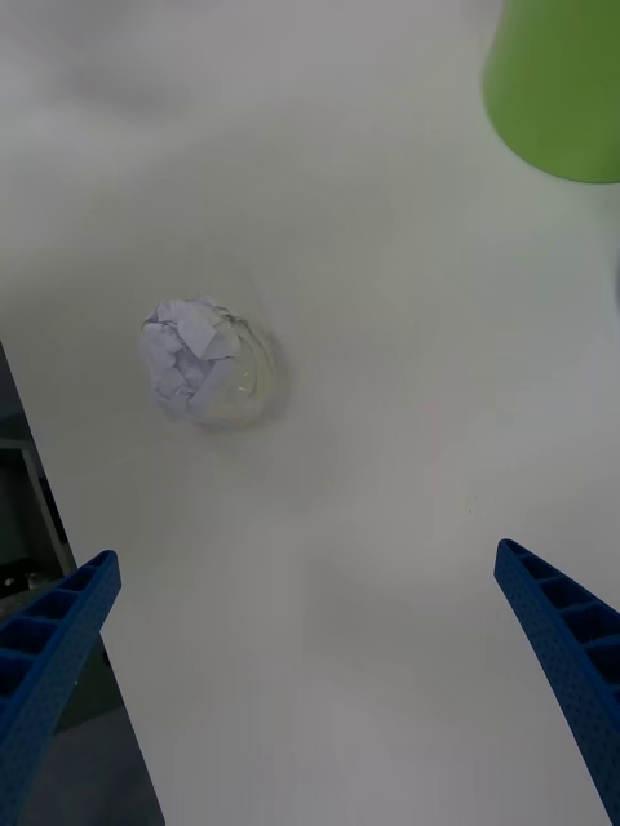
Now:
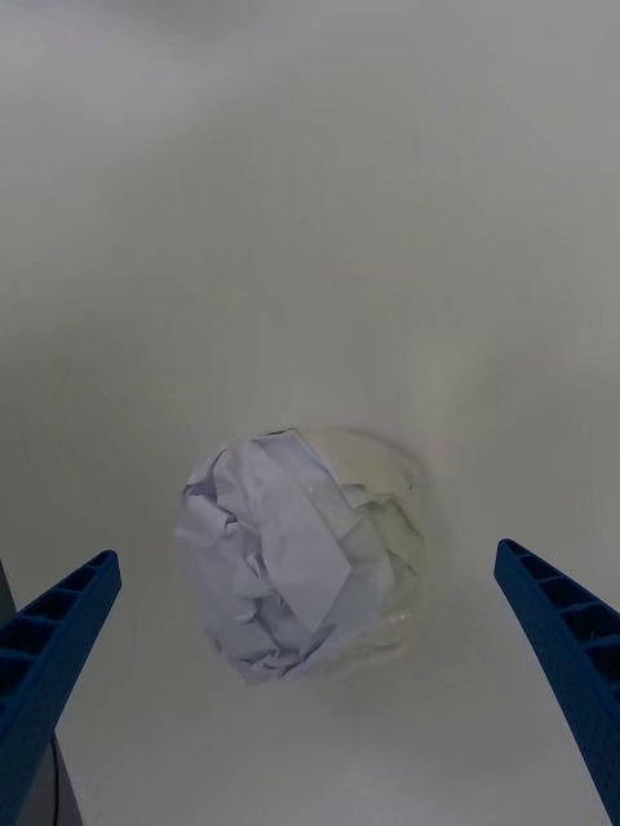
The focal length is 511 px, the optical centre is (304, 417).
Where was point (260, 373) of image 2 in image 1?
[186, 296]
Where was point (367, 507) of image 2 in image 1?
[227, 317]
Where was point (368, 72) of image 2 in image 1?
[245, 136]
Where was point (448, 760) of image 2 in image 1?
[297, 503]
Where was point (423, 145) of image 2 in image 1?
[275, 173]
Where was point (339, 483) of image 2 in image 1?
[214, 305]
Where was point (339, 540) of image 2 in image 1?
[212, 325]
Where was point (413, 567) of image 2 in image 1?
[253, 350]
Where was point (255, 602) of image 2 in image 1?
[175, 354]
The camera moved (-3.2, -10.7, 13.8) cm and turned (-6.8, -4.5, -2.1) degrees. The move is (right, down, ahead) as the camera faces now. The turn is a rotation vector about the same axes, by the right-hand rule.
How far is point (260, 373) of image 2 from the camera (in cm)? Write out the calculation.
Match in image 1: (186, 296)
Lens distortion: small
Without the rotation = (186, 296) rotated by (6.8, 4.5, 2.1) degrees = (230, 228)
Parallax in y = 228 - 373 = -145 px
Pixels from centre = 228 - 417 = -189 px
Depth = (focal length * move down - pixels from centre * move ahead) / parallax = (511 * (-10.7) - (-189) * 13.8) / (-145) = (-5467.7 - (-2608.2)) / (-145) = -2859.5 / (-145) = 19.7 cm
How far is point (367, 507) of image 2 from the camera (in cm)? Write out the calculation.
Match in image 1: (227, 317)
Lens distortion: small
Without the rotation = (227, 317) rotated by (6.8, 4.5, 2.1) degrees = (271, 251)
Parallax in y = 251 - 507 = -256 px
Pixels from centre = 251 - 417 = -166 px
Depth = (focal length * move down - pixels from centre * move ahead) / parallax = (511 * (-10.7) - (-166) * 13.8) / (-256) = (-5467.7 - (-2290.8)) / (-256) = -3176.9 / (-256) = 12.4 cm
